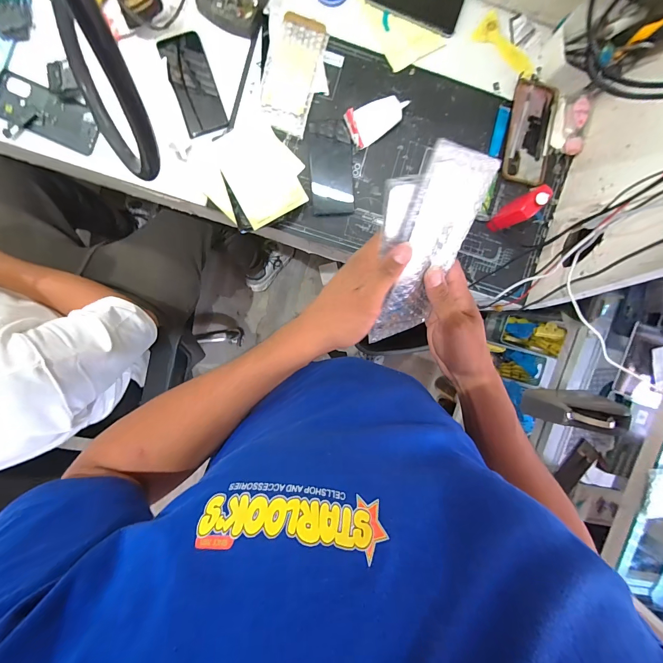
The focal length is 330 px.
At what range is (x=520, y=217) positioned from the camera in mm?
511

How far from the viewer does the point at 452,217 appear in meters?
0.32

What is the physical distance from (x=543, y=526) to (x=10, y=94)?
0.89m

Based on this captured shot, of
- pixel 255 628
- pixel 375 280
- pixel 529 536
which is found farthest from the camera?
pixel 375 280

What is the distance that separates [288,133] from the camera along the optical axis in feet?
1.79

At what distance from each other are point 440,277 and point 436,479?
0.20 metres

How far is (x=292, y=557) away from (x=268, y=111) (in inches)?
23.86

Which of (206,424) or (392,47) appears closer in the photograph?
(206,424)

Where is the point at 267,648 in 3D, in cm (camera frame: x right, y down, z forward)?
(-2.4, 11.7, 12.2)

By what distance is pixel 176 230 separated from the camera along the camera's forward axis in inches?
30.45

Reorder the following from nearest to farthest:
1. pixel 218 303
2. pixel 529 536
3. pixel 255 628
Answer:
1. pixel 255 628
2. pixel 529 536
3. pixel 218 303

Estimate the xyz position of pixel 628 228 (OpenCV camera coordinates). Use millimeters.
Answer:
(389, -134, 432)

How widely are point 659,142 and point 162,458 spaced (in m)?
0.68

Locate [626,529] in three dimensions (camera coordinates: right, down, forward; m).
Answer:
(0.502, 0.337, 0.563)

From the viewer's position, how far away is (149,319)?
621 millimetres

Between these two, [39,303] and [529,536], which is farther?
[39,303]

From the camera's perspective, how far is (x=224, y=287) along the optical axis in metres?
1.32

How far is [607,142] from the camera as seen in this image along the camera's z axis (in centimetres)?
50.7

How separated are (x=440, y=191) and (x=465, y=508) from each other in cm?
24.6

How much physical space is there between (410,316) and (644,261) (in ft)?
0.93

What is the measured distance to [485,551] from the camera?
16.8cm

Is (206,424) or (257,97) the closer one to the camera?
(206,424)

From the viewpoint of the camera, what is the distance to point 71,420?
1.510ft
